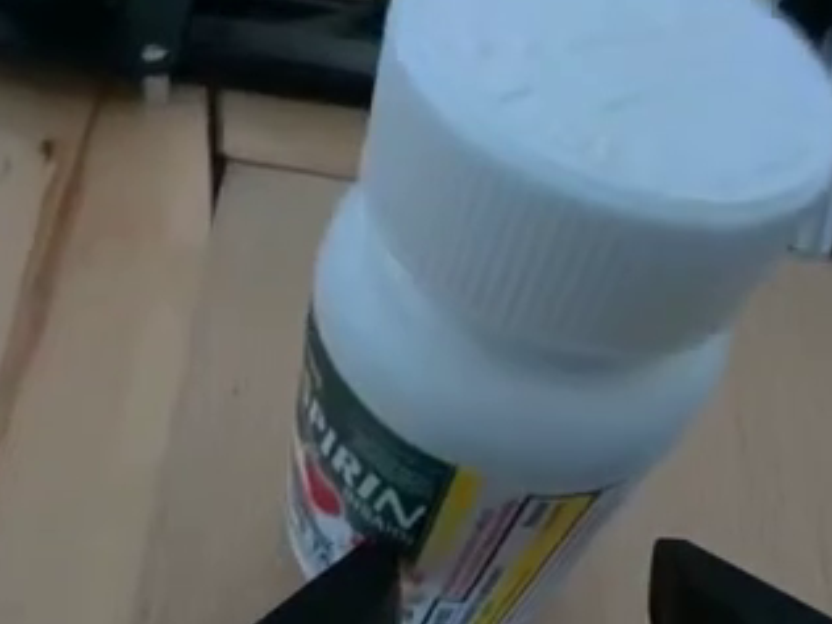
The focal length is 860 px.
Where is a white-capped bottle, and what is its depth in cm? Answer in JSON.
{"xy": [604, 151], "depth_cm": 7.3}
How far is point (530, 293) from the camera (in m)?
0.081
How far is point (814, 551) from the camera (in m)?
0.170
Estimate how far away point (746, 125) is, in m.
0.080
